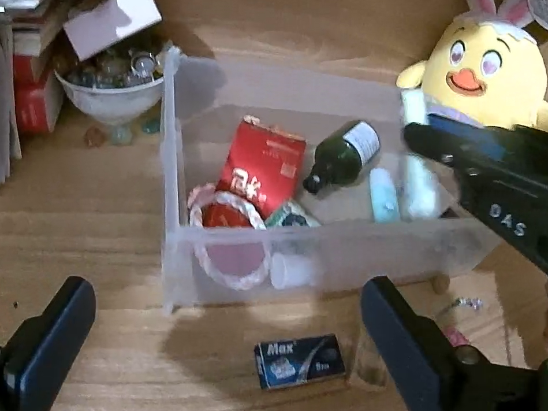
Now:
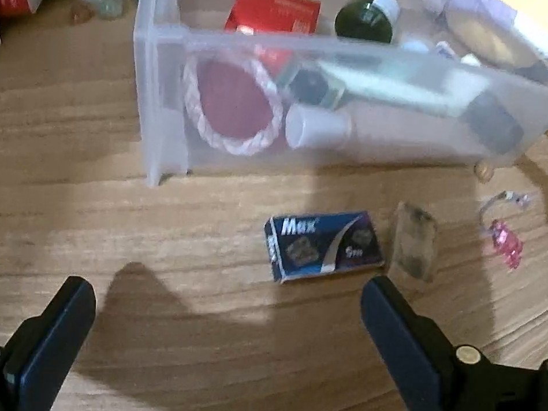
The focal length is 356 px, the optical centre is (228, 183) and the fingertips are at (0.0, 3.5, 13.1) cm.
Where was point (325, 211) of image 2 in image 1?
[301, 335]
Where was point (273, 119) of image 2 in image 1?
[264, 259]
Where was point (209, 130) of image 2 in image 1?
[213, 269]
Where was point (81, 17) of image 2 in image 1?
[95, 142]
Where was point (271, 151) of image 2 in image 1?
[262, 287]
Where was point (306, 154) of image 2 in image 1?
[288, 289]
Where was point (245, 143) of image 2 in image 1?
[242, 279]
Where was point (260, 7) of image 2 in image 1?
[254, 149]
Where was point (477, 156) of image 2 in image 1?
[434, 273]
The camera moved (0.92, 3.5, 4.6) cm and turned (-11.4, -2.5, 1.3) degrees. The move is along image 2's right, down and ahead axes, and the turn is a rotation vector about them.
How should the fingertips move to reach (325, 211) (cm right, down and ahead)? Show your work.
Match in image 1: (301, 335)
Lens distortion: too large to triangulate
Depth by eye ≈ 16.1 cm
Right of the camera = (x - centre x) × depth / focal length = (325 - 228) × 16.1 / 356 = 4.4 cm
Down from the camera = (y - centre y) × depth / focal length = (211 - 183) × 16.1 / 356 = 1.3 cm
Offset = (right, down, depth) - fingertips = (4.4, 1.3, 16.1) - (0.0, 3.5, 13.1) = (4.4, -2.2, 3.0) cm
If I closed now, would that point be between the fingertips? no
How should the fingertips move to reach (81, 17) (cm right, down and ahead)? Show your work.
Match in image 1: (95, 142)
Lens distortion: too large to triangulate
Depth by eye ≈ 22.6 cm
Right of the camera ≈ -10.8 cm
Down from the camera ≈ -12.2 cm
Offset = (right, down, depth) - fingertips = (-10.8, -12.2, 22.6) - (0.0, 3.5, 13.1) = (-10.8, -15.7, 9.5) cm
If I closed now, would that point be between the fingertips? no
